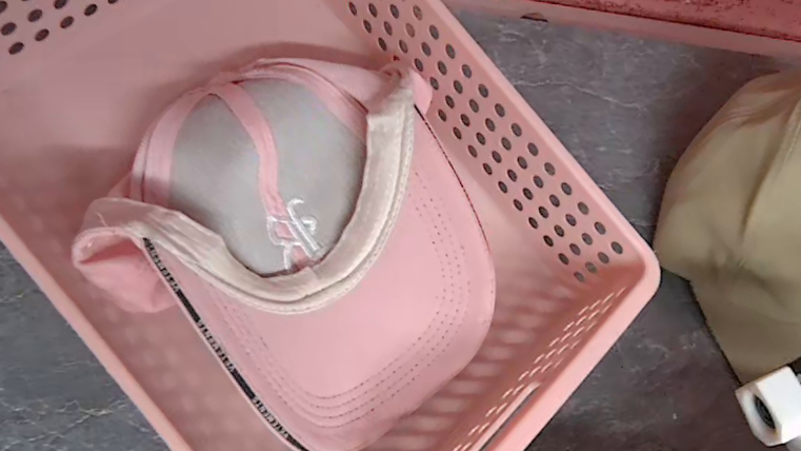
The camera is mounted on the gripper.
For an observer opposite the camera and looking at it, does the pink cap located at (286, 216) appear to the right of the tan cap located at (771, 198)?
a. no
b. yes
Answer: b. yes
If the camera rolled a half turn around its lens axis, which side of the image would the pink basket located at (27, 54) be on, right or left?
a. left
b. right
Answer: b. right
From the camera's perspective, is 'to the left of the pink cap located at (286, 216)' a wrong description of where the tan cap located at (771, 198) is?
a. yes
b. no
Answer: a. yes
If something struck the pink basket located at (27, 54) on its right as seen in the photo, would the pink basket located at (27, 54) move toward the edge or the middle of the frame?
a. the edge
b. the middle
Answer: a. the edge
